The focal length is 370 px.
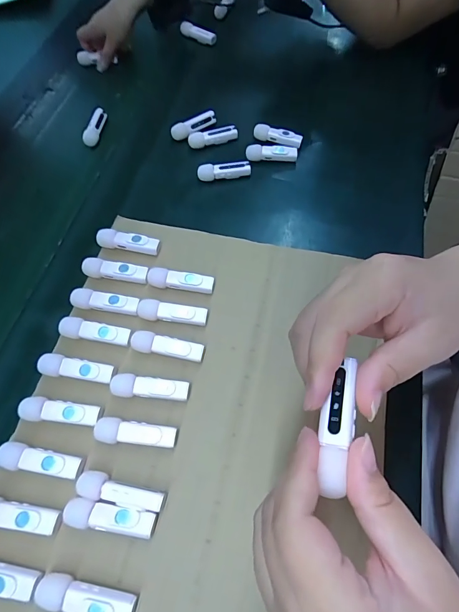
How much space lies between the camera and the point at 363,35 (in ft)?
1.807

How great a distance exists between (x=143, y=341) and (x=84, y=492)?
0.122 metres

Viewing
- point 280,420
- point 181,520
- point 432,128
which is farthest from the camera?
point 432,128

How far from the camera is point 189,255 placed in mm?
385

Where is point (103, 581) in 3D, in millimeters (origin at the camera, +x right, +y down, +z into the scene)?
(-88, 192, 263)

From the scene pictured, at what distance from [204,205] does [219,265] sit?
0.115 meters

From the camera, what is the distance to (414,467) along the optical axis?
28.9 centimetres

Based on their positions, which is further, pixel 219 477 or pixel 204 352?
pixel 204 352

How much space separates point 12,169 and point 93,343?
0.548 meters

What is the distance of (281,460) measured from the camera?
0.963ft

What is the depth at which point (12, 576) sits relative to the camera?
0.256 metres

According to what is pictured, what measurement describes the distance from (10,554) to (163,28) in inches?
28.91

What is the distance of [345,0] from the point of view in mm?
504

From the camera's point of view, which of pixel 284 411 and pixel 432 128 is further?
pixel 432 128

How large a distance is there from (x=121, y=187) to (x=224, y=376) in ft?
0.973

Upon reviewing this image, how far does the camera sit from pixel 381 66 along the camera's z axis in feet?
1.920

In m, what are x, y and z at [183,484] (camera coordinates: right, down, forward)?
(-0.035, 0.139, 0.289)

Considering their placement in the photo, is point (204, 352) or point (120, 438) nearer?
point (120, 438)

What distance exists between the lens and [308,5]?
497 mm

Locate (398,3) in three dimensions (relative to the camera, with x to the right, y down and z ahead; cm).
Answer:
(23.7, -42.6, 49.9)

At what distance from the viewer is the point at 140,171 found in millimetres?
490

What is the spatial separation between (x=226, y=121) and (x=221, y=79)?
0.080 m

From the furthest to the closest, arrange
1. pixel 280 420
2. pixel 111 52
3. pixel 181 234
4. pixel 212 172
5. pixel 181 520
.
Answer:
pixel 111 52
pixel 212 172
pixel 181 234
pixel 280 420
pixel 181 520
